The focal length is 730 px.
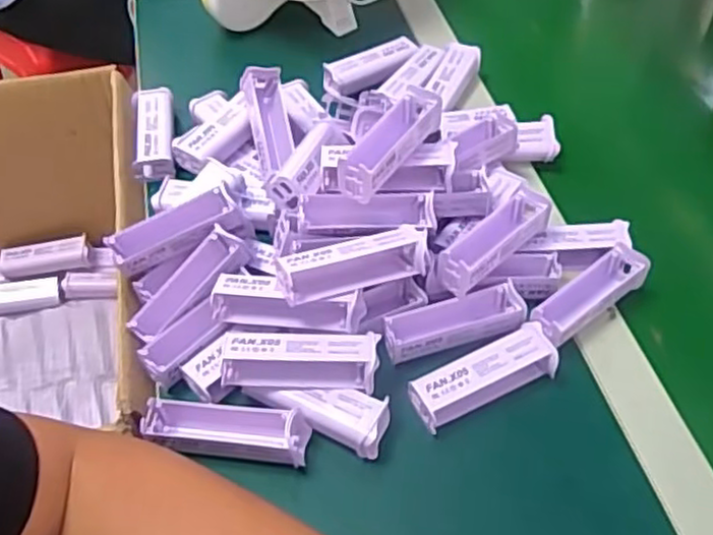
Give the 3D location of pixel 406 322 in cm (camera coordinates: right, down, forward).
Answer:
(3.5, 3.9, 50.9)

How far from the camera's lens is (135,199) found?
25.69 inches

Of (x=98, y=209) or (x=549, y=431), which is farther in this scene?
(x=98, y=209)

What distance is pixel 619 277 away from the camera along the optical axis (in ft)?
1.78

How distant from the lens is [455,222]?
1.879 ft

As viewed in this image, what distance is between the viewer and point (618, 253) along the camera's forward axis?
543 millimetres

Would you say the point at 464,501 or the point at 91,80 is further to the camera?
the point at 91,80

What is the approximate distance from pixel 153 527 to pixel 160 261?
0.23 meters

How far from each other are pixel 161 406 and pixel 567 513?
0.27m

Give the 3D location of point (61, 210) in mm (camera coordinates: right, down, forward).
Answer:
(-347, -68, 853)

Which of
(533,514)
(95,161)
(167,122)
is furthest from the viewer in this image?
(95,161)

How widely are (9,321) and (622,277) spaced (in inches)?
26.56

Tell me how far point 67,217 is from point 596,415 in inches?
25.38

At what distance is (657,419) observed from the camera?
1.586 feet

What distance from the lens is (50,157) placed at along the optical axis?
796 millimetres

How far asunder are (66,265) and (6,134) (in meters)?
0.16

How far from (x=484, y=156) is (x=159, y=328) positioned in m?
0.29

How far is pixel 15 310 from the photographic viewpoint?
85.2cm

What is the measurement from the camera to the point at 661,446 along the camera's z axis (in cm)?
47.2

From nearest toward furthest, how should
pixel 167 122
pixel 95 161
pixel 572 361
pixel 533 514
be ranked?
pixel 533 514 < pixel 572 361 < pixel 167 122 < pixel 95 161

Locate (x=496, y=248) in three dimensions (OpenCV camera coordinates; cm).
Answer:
(10.0, -1.3, 51.7)

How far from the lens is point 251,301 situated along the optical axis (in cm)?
51.4

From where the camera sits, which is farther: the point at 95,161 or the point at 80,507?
the point at 95,161
